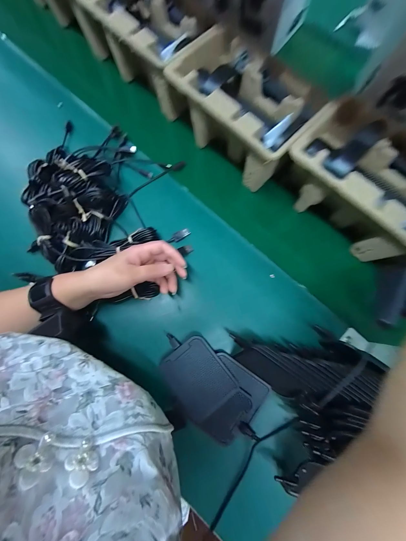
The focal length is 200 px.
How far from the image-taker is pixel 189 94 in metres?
0.308

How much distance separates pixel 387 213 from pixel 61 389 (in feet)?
1.389

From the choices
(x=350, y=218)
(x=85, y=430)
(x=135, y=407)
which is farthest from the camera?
(x=350, y=218)

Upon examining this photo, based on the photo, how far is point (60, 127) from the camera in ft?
1.464

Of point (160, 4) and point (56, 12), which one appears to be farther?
point (56, 12)

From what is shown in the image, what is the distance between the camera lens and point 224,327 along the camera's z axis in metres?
0.334

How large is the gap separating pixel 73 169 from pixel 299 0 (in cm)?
54.7

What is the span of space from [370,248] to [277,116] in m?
0.256

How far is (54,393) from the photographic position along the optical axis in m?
0.188

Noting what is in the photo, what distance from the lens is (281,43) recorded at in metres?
0.450

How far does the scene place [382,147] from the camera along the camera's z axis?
290 mm

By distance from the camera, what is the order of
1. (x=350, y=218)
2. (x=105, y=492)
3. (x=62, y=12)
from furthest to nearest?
(x=62, y=12), (x=350, y=218), (x=105, y=492)

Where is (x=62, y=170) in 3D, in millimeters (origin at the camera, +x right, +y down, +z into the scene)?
(-235, -167, 342)

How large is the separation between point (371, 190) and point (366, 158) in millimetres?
75

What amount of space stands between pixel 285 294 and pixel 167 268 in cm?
20.2

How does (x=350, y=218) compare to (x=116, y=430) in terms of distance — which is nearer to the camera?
(x=116, y=430)

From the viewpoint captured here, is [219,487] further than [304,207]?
No

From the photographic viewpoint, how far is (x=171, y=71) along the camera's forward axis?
1.035ft

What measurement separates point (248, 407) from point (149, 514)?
0.666 feet

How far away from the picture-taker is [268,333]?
0.331 m

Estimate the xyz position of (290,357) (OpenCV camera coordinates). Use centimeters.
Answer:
(11.0, 10.9, 25.7)

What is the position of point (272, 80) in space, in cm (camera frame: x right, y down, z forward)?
(10.8, -29.5, 31.6)

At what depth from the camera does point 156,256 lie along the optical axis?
0.995 feet
